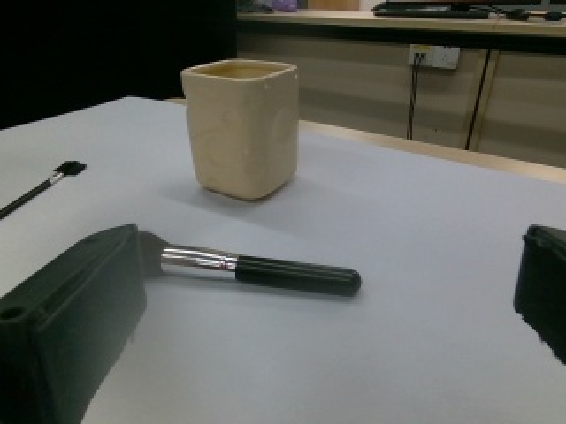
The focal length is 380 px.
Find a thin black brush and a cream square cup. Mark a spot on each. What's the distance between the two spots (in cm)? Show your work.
Thin black brush: pixel (9, 207), depth ≈ 33.6 cm
Cream square cup: pixel (241, 126), depth ≈ 31.0 cm
Gap in the image plane ≈ 21.9 cm
Depth gap = 33.6 − 31.0 = 2.6 cm
Distance = √(gap in the image plane² + depth gap²) = √(21.9² + 2.6²) = 22.1 cm
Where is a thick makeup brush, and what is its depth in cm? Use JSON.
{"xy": [262, 269], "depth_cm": 25.0}
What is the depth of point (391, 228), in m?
0.31
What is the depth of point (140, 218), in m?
0.33
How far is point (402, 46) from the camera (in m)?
1.40
